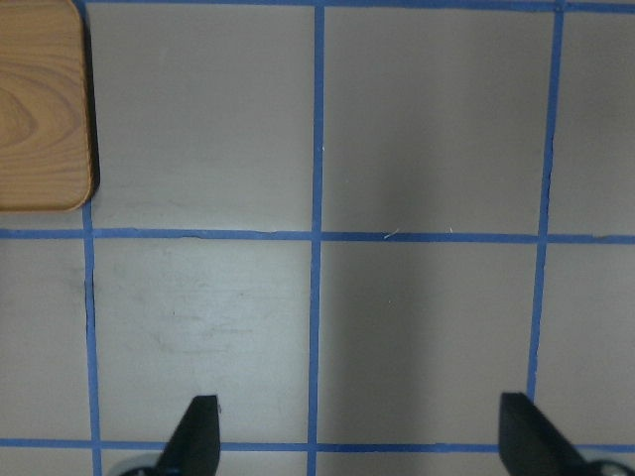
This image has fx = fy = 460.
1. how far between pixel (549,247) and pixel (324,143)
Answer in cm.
26.4
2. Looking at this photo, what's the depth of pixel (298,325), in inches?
19.7
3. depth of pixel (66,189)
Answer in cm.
47.6
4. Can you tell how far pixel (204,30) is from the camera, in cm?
46.5
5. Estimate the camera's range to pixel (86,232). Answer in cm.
48.6
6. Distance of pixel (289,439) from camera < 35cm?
No
